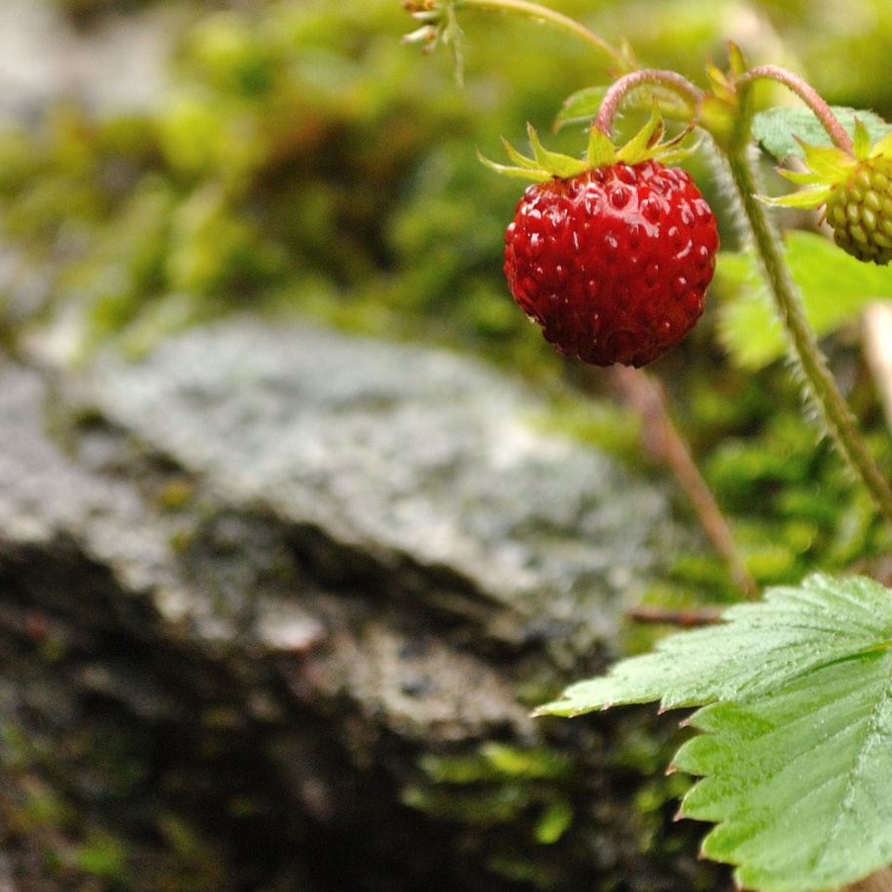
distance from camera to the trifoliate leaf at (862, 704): 8cm
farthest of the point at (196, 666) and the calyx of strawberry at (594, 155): The point at (196, 666)
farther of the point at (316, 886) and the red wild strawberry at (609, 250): The point at (316, 886)
